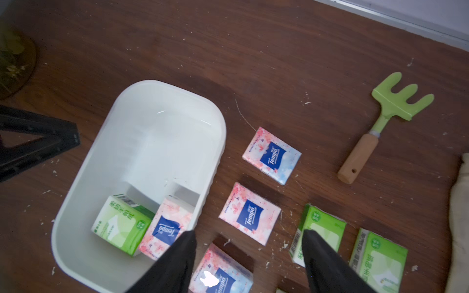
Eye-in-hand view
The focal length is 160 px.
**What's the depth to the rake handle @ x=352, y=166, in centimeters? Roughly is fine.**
It's 25 centimeters away.

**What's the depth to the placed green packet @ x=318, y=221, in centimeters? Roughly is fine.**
It's 23 centimeters away.

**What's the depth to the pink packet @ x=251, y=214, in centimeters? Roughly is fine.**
It's 23 centimeters away.

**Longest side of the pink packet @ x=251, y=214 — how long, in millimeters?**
Roughly 73 millimeters.

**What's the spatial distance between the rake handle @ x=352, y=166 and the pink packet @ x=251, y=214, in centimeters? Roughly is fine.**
About 16 centimeters.

